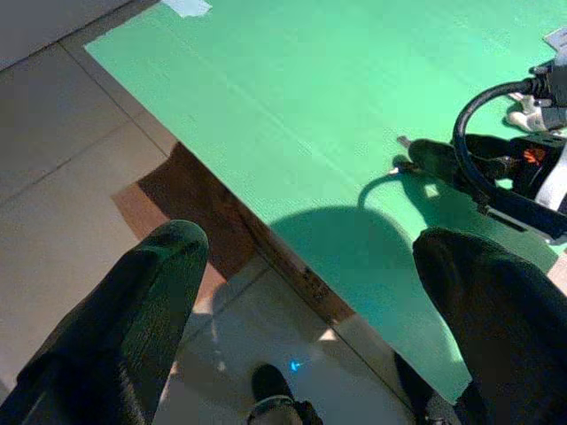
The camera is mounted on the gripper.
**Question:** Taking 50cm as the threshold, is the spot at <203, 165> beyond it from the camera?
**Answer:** no

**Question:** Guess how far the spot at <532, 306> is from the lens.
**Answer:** 6.2cm

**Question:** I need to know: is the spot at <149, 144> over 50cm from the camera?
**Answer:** yes

